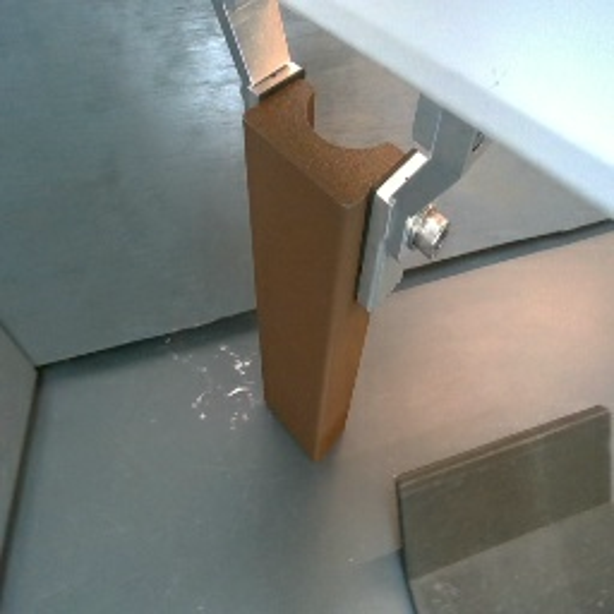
Q1. What's the distance from my viewpoint to the point at (123, 116)? Answer in a sentence.
A1. The distance from the camera to the point at (123, 116) is 24.9 cm.

Q2. How far back from the lens is the point at (217, 250)? Answer in a sentence.
A2. In this image, the depth of the point at (217, 250) is roughly 26.2 cm.

Q3. What depth does the camera see the point at (514, 444) at? Answer in a sentence.
A3. The distance from the camera to the point at (514, 444) comes out to 18.9 cm.

Q4. From this vantage point, how far off is the point at (135, 324)? Answer in a sentence.
A4. Relative to the camera, the point at (135, 324) sits at a depth of 25.7 cm.

